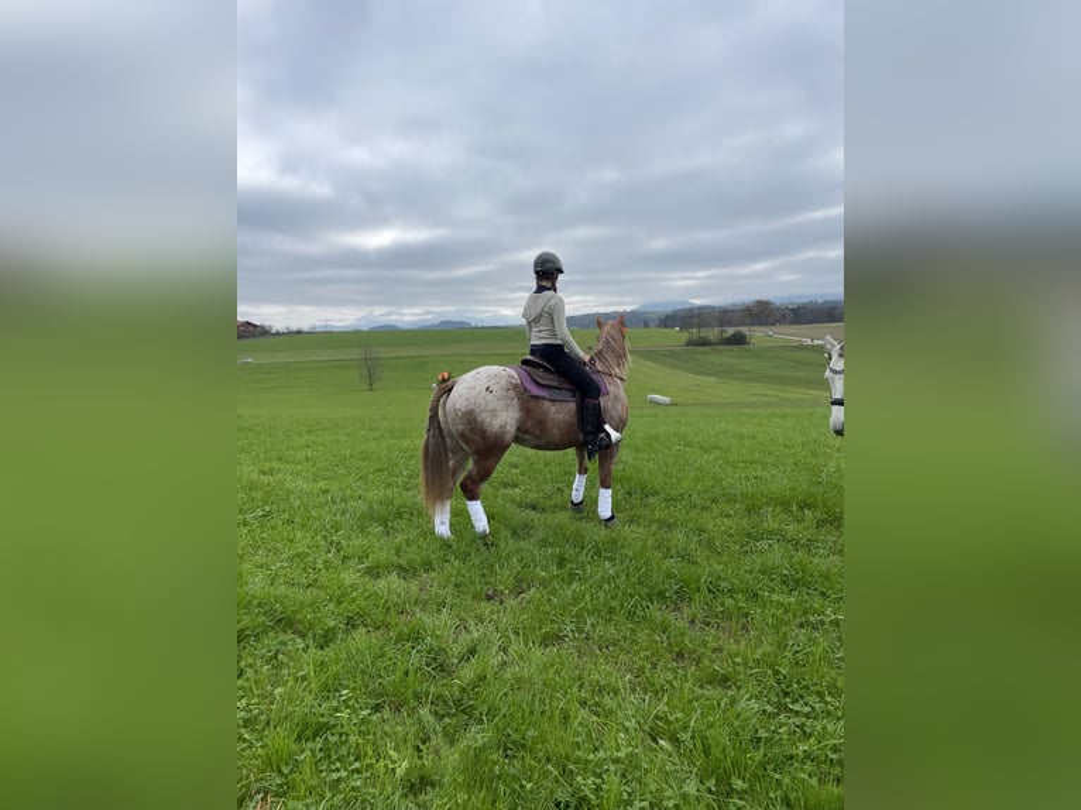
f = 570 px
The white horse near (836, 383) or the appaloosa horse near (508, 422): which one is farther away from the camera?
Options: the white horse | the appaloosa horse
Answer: the white horse
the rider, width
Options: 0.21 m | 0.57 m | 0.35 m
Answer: 0.35 m
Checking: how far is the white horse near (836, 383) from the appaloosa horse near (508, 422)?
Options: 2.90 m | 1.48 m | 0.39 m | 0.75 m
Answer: 2.90 m
